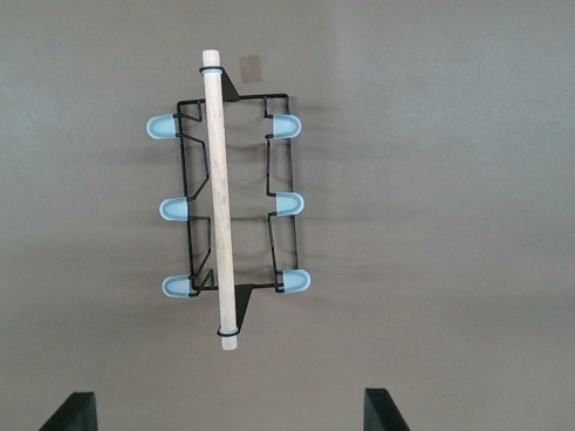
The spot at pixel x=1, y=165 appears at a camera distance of 21.4 inches.
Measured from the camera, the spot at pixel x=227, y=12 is 20.7 inches away.
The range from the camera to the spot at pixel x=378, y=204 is 21.7 inches.
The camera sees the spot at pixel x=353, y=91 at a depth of 21.1 inches.
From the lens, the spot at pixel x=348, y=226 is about 21.8 inches away.
